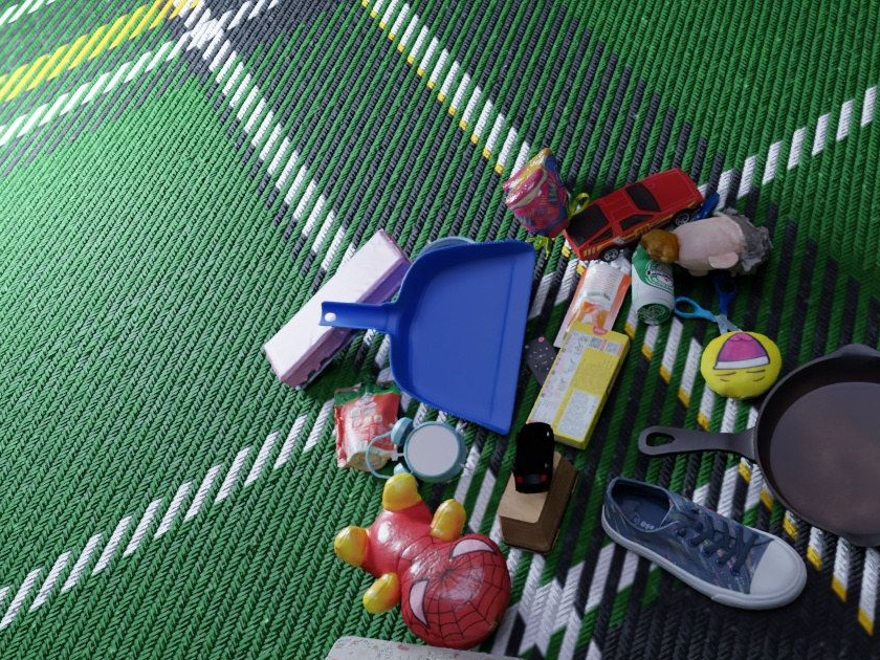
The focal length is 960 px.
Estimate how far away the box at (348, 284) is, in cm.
127.7
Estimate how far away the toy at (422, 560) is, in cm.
104.4
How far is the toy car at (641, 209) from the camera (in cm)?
129.7
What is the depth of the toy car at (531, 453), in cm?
105.6
